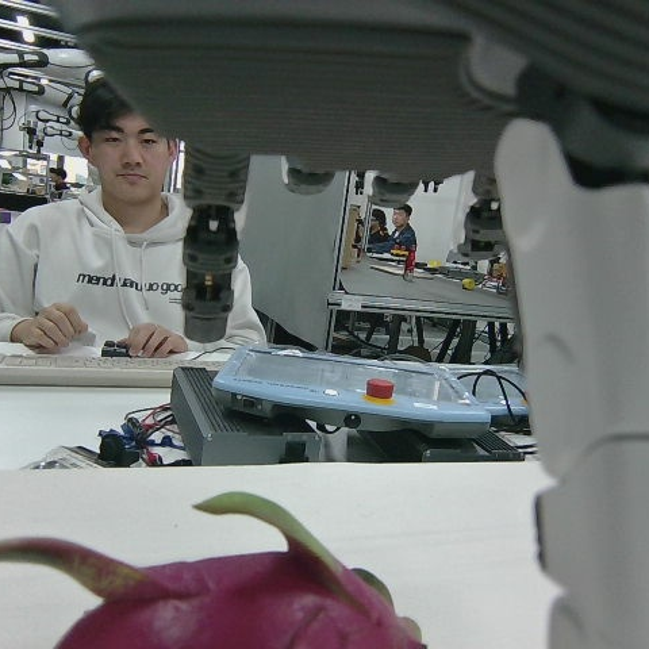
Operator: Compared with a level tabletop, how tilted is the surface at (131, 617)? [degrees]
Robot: roughly 30 degrees
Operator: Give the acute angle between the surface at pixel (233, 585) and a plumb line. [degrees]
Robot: roughly 85 degrees
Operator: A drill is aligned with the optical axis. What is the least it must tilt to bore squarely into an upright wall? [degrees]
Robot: roughly 11 degrees
